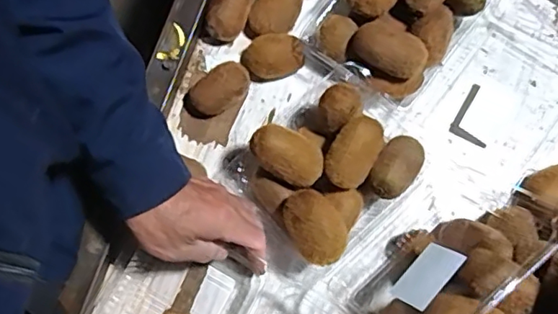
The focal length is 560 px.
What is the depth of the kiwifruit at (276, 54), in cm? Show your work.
Endpoints: (240, 57), (304, 57)
Actual span ≈ 6.3 cm
Apparent span = 304 - 240 = 64 px
Distance from the camera = focal length * actual span / apparent span = 560 * 6.3 / 64 = 55.1 cm
